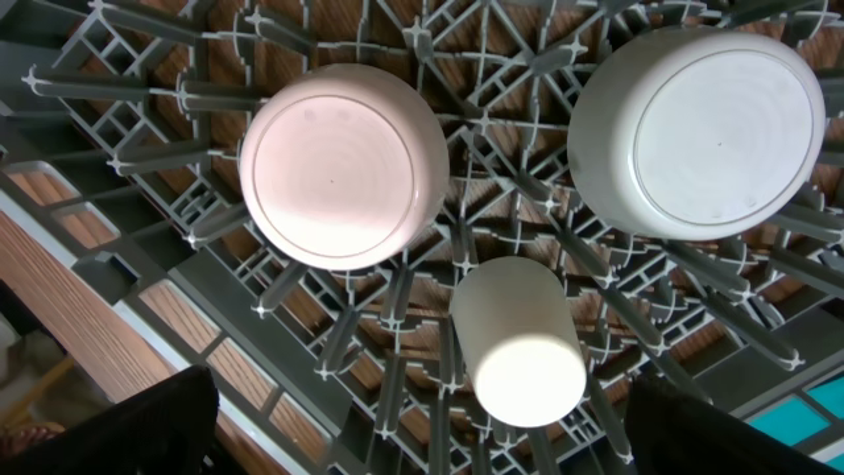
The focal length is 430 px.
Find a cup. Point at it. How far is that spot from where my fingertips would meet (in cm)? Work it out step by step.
Where the fingertips would meet: at (419, 390), depth ≈ 9.5 cm
Cup: at (344, 152), depth ≈ 20.6 cm
Forward = object depth - fingertip depth = 20.6 - 9.5 = 11.1 cm
Right of the fingertips ≈ -3.7 cm
Down from the fingertips ≈ -7.5 cm
Total distance = √(forward² + right² + down²) = √(11.1² + (-3.7)² + (-7.5)²) = 13.9 cm
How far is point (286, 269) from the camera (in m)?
0.279
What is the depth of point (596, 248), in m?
0.298
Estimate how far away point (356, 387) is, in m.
0.341
